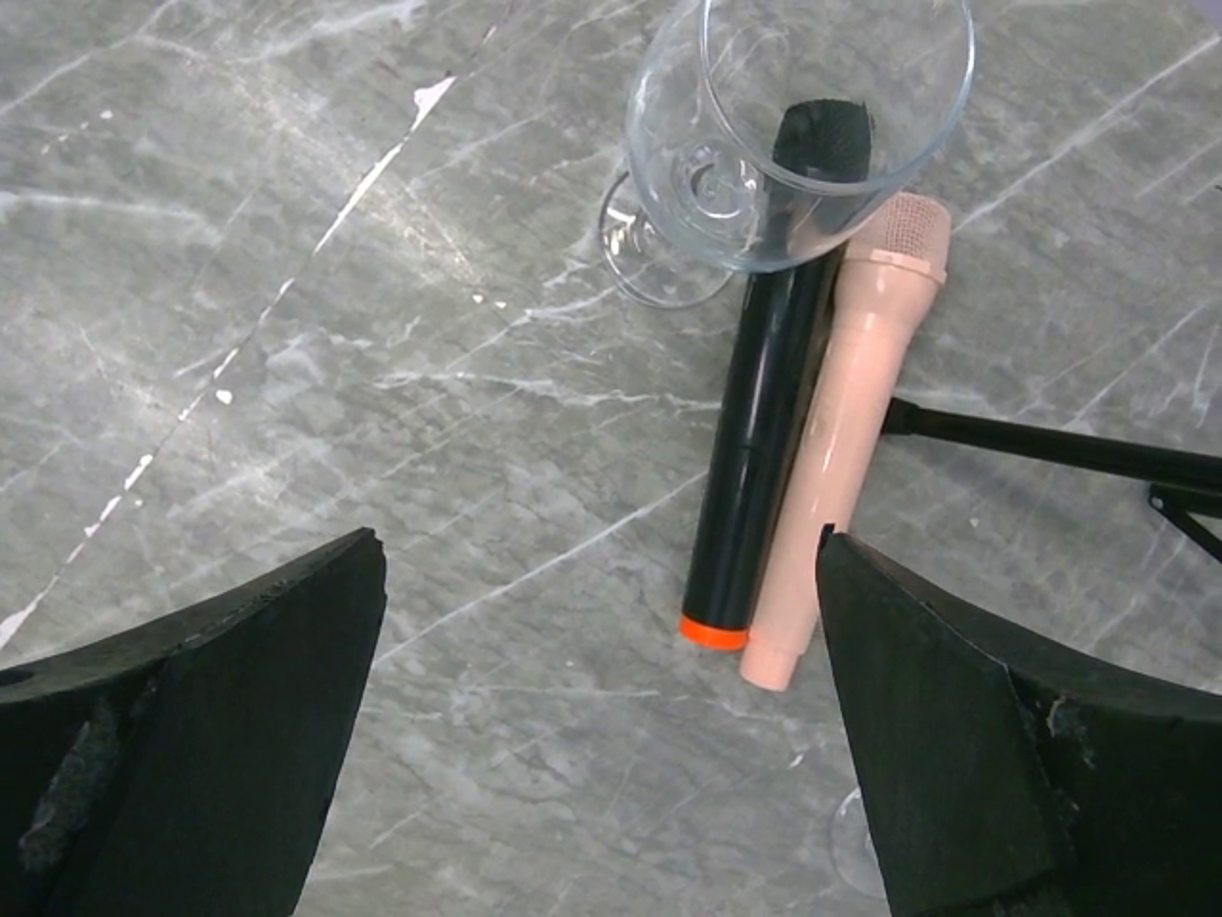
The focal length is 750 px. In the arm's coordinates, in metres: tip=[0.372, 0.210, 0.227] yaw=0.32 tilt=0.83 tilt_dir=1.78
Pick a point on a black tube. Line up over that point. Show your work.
Black tube: pixel (825, 134)
Where the gripper would land: (566, 470)
Error right in the image ≈ 0.109 m
Error up in the image ≈ 0.144 m
Image right, in the arm's axes = (cos(yaw), sin(yaw)) = (cos(0.32), sin(0.32)) = (0.949, 0.315)
Image up, in the arm's axes = (-sin(yaw), cos(yaw)) = (-0.315, 0.949)
Move = error right × image right + error up × image up = 0.109 × (0.949, 0.315) + 0.144 × (-0.315, 0.949) = (0.058, 0.171) m
Target = tip + move = (0.372, 0.210) + (0.058, 0.171) = (0.430, 0.381) m
Length of the move = √(0.058² + 0.171²) = 0.181 m
Lined up before the move (within 0.02 m)? 0.181 ≥ 0.02, so no
